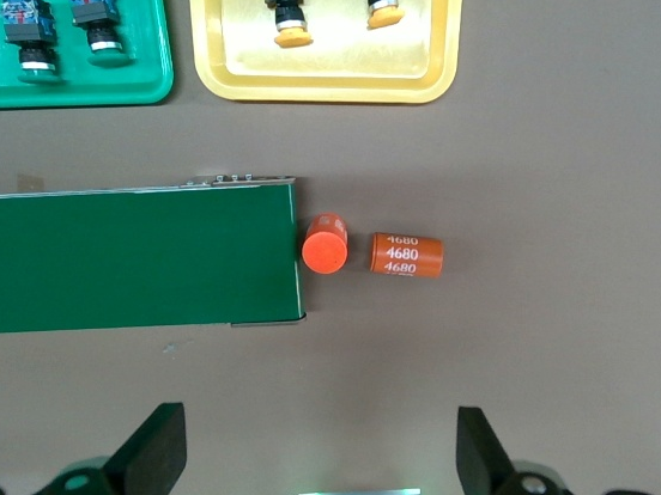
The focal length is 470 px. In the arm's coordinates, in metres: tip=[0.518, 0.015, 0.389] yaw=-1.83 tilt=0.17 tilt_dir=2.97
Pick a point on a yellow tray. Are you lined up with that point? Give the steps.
Yellow tray: pixel (405, 61)
Spot straight below the gripper: (338, 206)
Error right in the picture ≈ 0.076 m
Error up in the picture ≈ 0.158 m
Picture right, in the arm's axes = (cos(yaw), sin(yaw)) = (cos(-1.83), sin(-1.83)) = (-0.256, -0.967)
Picture up, in the arm's axes = (-sin(yaw), cos(yaw)) = (0.967, -0.256)
Move = error right × picture right + error up × picture up = 0.076 × (-0.256, -0.967) + 0.158 × (0.967, -0.256) = (0.133, -0.114) m
Goal = tip + move = (0.518, 0.015) + (0.133, -0.114) = (0.651, -0.099) m
Length of the move = √(0.133² + (-0.114)²) = 0.175 m
Lined up (within 0.02 m)? 0.175 ≥ 0.02, so no
